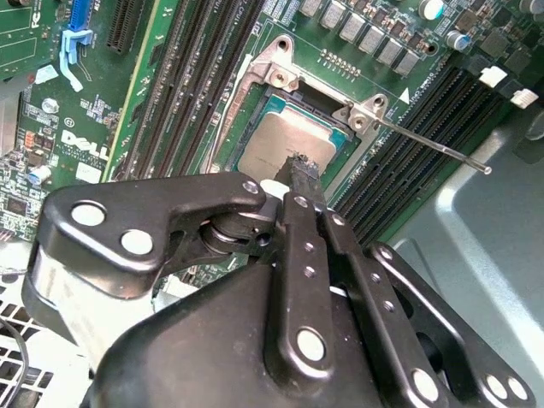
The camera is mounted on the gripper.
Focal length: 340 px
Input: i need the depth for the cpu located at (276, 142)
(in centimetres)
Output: The cpu located at (276, 142) sits about 17.6 cm away.
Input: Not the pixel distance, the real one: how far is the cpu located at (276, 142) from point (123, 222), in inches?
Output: It comes to 4.6 in.
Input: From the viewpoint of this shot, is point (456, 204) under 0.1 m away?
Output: Nope
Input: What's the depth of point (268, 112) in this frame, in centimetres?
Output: About 16.9 cm from the camera.
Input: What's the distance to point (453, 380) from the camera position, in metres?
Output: 0.088 m or so.
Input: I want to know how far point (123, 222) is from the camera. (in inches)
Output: Somewhere near 2.8 in.
